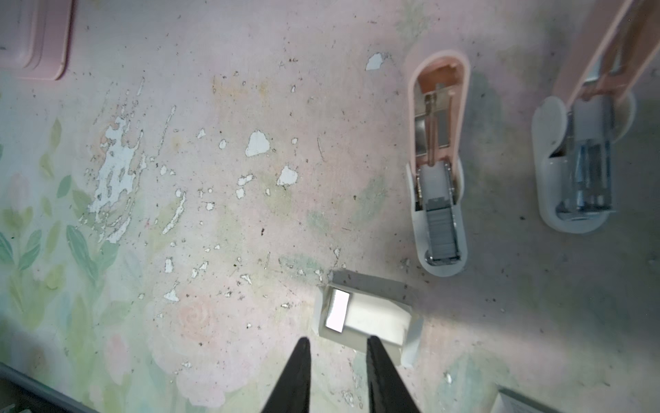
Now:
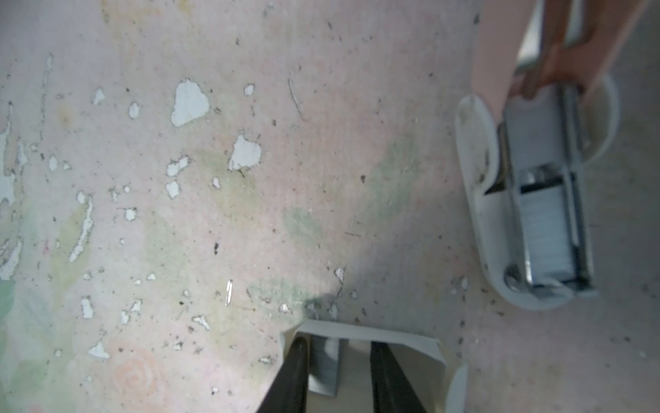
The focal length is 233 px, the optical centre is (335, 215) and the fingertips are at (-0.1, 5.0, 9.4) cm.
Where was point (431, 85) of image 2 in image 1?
[395, 150]
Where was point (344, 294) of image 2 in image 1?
[338, 265]
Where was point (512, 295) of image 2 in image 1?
[428, 267]
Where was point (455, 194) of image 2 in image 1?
[405, 211]
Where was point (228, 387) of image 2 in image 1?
[258, 324]
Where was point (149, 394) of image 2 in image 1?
[203, 327]
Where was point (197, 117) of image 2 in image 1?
[261, 152]
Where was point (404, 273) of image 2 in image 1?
[374, 254]
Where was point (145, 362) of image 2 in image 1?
[203, 305]
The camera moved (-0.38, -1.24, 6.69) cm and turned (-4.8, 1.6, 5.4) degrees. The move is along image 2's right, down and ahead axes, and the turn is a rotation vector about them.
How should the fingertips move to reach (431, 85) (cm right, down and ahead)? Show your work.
In image 1: (395, 150)
Lens distortion: small
With the camera's turn undone = (395, 150) rotated by (4.8, -1.6, -5.4) degrees = (382, 124)
Disparity in x = 382 − 431 = -49 px
Pixels from centre = 382 − 335 = 47 px
Depth = (focal length × move right − pixels from centre × move ahead) / disparity = (233 × (-0.38) − 47 × 6.69) / (-49) = (-88.54 − 314.43) / (-49) = -402.97 / (-49) = 8.2 cm
Right of the camera ≈ 3.4 cm
Down from the camera ≈ -4.3 cm
From the fingertips = (right, down, depth) − fingertips = (3.4, -4.3, 8.2) − (-0.1, 5.0, 9.4) = (3.5, -9.3, -1.2) cm
Between the fingers? no
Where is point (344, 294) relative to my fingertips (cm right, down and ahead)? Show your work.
In image 1: (338, 265)
Lens distortion: small
With the camera's turn undone = (338, 265) rotated by (4.8, -1.6, -5.4) degrees = (335, 245)
Disparity in y = 245 − 294 = -49 px
Pixels from centre = 245 − 215 = 30 px
Depth = (focal length × move down − pixels from centre × move ahead) / disparity = (233 × (-1.24) − 30 × 6.69) / (-49) = (-288.92 − 200.7) / (-49) = -489.62 / (-49) = 10.0 cm
Right of the camera ≈ 0.4 cm
Down from the camera ≈ 3.1 cm
From the fingertips = (right, down, depth) − fingertips = (0.4, 3.1, 10.0) − (-0.1, 5.0, 9.4) = (0.5, -1.9, 0.6) cm
Between the fingers? maybe
